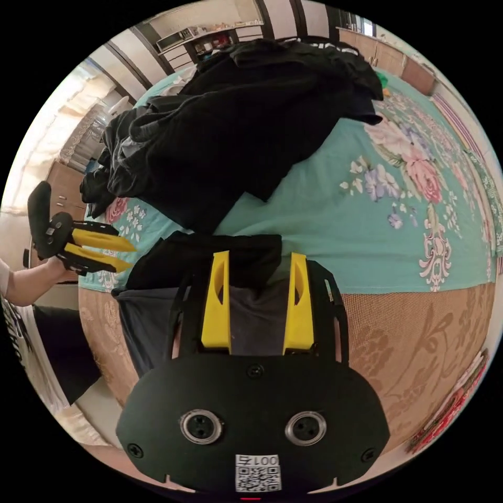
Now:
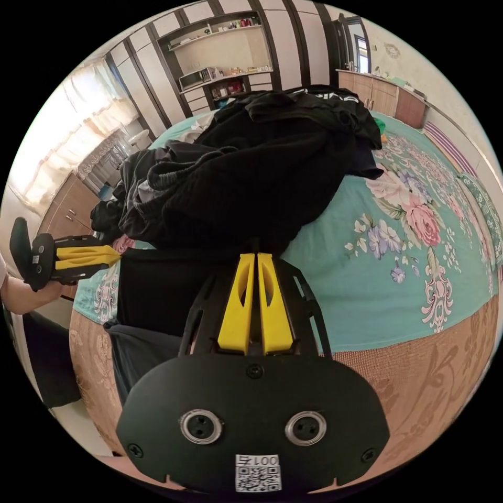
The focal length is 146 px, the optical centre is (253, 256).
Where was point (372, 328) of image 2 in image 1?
[367, 271]
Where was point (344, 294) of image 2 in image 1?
[338, 233]
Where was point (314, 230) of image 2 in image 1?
[306, 168]
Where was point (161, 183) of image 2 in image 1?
[143, 134]
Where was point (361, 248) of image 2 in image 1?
[356, 188]
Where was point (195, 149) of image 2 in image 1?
[177, 99]
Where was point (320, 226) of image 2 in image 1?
[313, 164]
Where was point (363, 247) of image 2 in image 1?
[359, 187]
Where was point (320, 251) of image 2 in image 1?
[313, 188]
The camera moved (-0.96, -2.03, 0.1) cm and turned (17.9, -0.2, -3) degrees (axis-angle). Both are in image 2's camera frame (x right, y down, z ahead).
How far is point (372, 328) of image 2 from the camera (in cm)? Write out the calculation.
Same point in image 1: (367, 271)
Lens distortion: too large to triangulate
Estimated depth: about 14.0 cm
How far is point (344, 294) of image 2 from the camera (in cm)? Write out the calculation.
Same point in image 1: (338, 233)
Lens distortion: too large to triangulate
Estimated depth: about 16.1 cm
